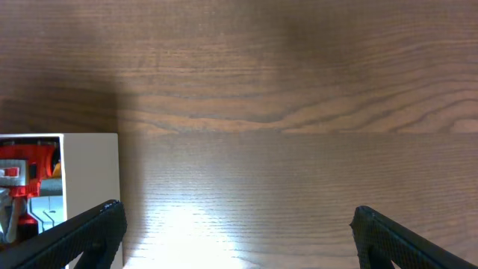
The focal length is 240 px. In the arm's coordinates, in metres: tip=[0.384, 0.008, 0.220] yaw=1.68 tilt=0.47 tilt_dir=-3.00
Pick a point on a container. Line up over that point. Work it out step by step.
Container: pixel (90, 187)
Spot straight below the gripper: (240, 167)
Gap right in the picture ≈ -0.159 m
Gap up in the picture ≈ -0.017 m
Picture right, in the arm's axes = (cos(yaw), sin(yaw)) = (cos(1.68), sin(1.68)) = (-0.109, 0.994)
Picture up, in the arm's axes = (-sin(yaw), cos(yaw)) = (-0.994, -0.109)
Move = gap right × picture right + gap up × picture up = -0.159 × (-0.109, 0.994) + (-0.017) × (-0.994, -0.109) = (0.034, -0.156) m
New position = tip + move = (0.384, 0.008) + (0.034, -0.156) = (0.418, -0.148) m
Distance to move = √(0.034² + (-0.156)²) = 0.160 m
Lined up already (within 0.02 m)? 0.160 ≥ 0.02, so no
